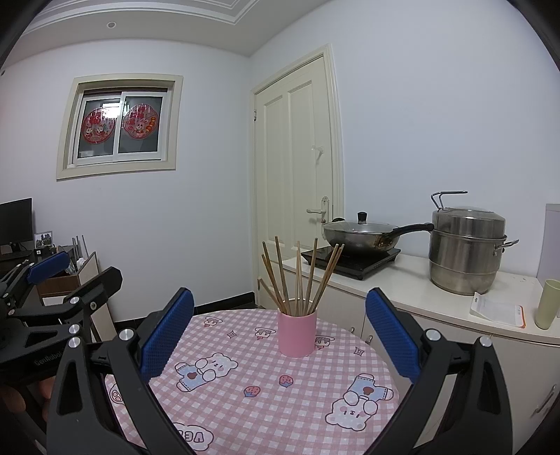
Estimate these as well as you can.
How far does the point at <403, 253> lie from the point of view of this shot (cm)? 91.0
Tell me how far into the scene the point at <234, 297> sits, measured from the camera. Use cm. 194.4
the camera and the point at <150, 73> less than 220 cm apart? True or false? true
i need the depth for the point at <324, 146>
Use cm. 121.4
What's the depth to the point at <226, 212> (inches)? 71.9
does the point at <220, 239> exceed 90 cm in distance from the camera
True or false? true
